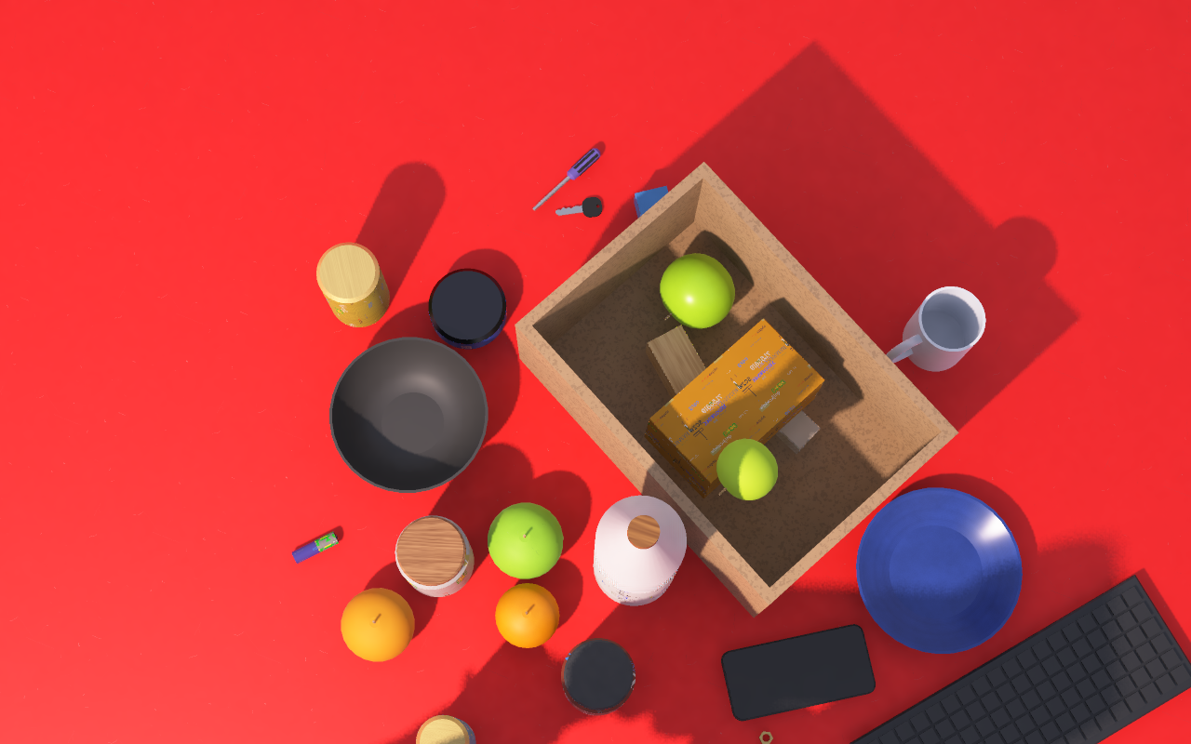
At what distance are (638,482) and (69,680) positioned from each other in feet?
2.102

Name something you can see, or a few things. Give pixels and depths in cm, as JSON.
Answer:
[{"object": "battery", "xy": [314, 547], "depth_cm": 207.6}, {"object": "can", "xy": [467, 309], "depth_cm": 210.8}]

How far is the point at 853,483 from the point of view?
2107mm

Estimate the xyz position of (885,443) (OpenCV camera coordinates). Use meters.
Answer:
(0.316, 0.078, 2.116)

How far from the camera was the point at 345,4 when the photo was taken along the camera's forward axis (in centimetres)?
221.3

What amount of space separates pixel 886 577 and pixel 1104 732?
278mm

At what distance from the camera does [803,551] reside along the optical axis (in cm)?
209.1

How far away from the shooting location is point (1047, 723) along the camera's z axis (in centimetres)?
204.7

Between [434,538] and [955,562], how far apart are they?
565 millimetres

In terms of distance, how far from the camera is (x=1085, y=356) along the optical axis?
84.25 inches

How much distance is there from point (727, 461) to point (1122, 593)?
1.557 feet

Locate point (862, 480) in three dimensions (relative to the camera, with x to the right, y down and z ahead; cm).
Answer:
(29.0, 11.8, 210.7)

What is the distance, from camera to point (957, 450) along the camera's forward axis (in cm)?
211.8

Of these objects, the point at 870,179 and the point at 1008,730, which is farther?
the point at 870,179

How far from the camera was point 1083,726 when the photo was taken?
2043mm

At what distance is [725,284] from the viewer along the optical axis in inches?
81.75
